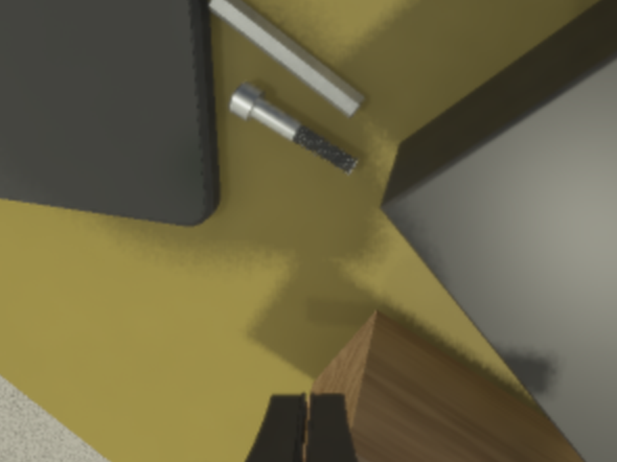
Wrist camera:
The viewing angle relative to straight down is 31 deg.
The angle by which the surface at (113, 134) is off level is 0 deg.
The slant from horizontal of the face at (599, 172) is 0 deg.
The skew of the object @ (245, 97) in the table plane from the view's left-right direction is 28 deg.
